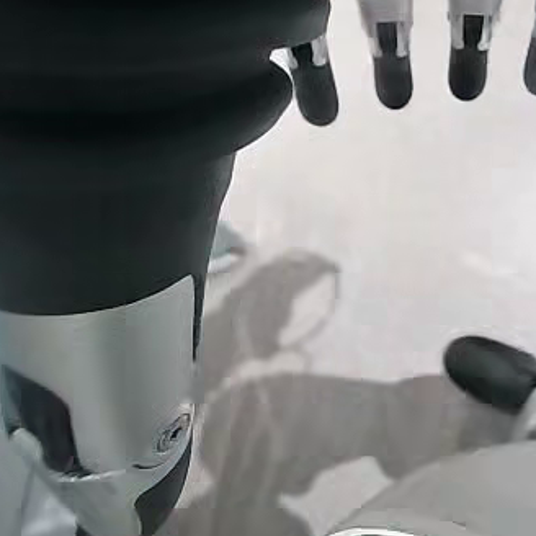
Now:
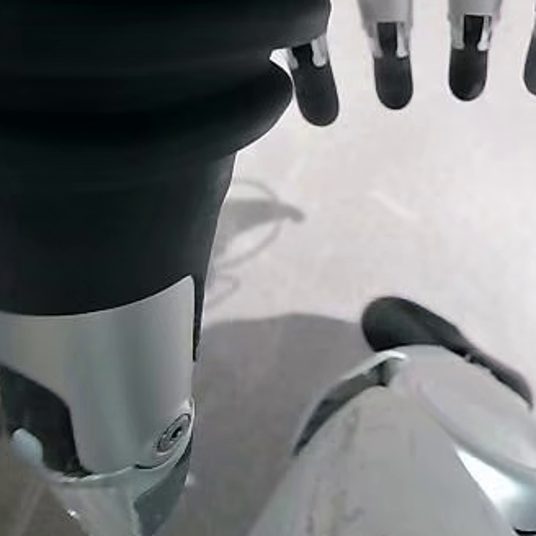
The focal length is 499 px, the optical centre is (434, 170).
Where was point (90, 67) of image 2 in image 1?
on the gripper
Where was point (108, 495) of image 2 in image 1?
on the gripper
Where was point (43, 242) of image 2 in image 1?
on the gripper
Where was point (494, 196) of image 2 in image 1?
out of view
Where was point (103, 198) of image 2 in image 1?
on the gripper
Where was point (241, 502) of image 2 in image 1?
out of view
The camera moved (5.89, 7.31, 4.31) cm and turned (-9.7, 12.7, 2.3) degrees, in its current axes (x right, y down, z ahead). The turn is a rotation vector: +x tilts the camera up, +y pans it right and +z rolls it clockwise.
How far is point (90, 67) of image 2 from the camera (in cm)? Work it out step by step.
Match in image 1: it moves with the camera, so can't triangulate
Depth ≈ 3.8 cm
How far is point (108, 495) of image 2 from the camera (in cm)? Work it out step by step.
Match in image 1: it moves with the camera, so can't triangulate
Depth ≈ 6.4 cm
